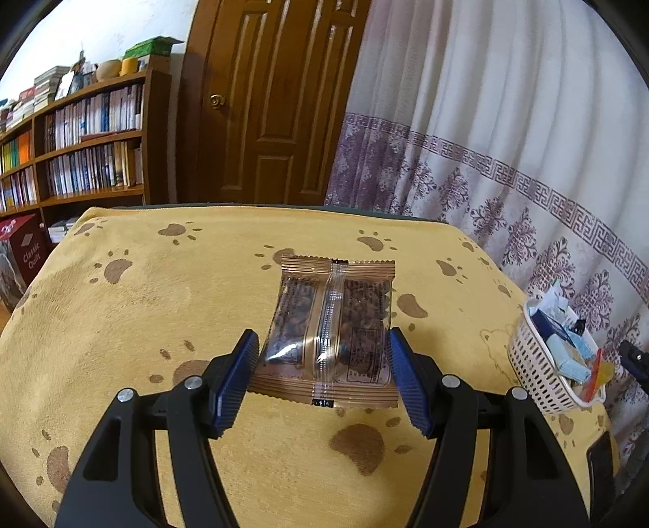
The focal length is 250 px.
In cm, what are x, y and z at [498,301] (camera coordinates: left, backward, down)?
(-29.1, -33.5, 5.6)

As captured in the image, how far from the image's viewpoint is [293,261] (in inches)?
5.86

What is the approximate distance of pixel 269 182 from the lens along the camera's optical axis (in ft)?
4.00

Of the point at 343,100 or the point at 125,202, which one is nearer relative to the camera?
the point at 125,202

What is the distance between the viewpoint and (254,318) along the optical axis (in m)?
0.24

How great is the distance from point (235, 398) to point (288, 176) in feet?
4.16

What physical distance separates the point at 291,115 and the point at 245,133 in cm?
23.6

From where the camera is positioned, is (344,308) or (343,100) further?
(343,100)

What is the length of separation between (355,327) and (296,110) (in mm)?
1217

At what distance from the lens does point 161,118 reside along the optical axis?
0.80 m

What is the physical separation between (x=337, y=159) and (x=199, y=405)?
41.93 inches

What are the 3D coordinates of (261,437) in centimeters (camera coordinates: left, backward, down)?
(4.5, -14.8, 12.4)

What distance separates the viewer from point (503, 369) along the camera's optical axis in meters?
0.23

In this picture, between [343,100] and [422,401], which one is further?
[343,100]

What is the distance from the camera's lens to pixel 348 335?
108 millimetres

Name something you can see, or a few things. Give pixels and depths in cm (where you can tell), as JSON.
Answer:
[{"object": "bookshelf", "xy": [81, 142]}, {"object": "yellow paw-print cloth", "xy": [142, 309], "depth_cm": 20.2}]

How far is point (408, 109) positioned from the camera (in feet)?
2.42

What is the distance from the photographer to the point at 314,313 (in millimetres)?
118
